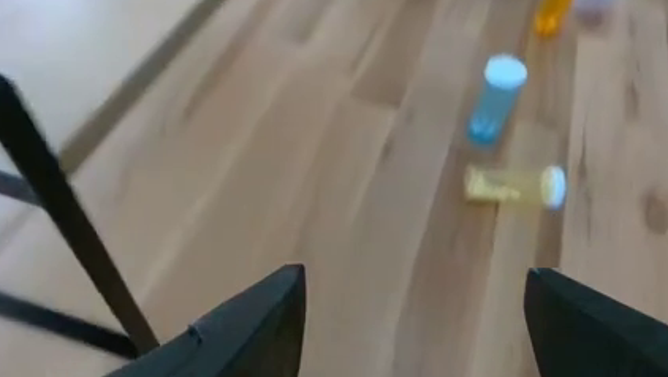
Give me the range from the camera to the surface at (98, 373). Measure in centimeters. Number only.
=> 26.4
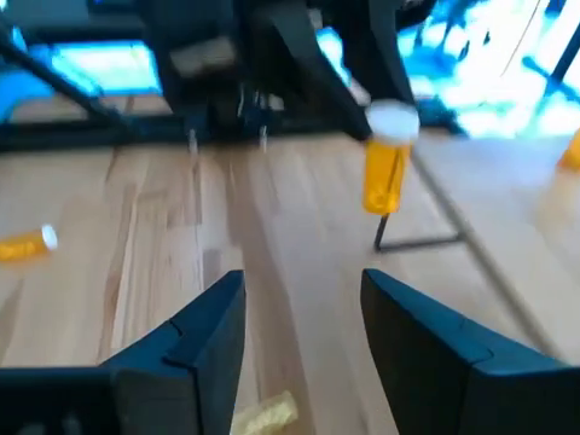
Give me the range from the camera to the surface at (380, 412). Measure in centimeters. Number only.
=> 32.9
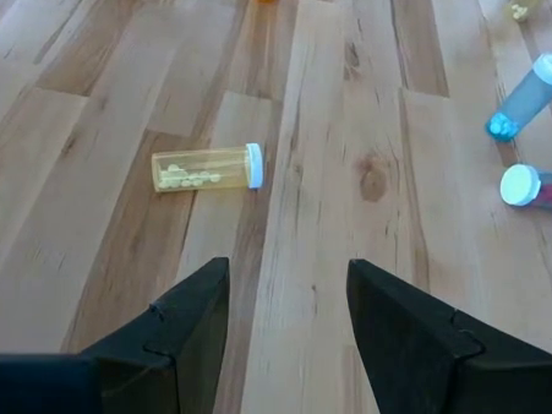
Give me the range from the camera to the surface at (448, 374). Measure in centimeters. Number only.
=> 6.3
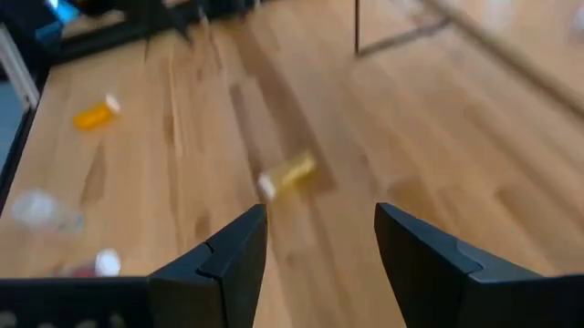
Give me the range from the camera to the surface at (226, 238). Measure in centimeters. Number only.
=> 7.6
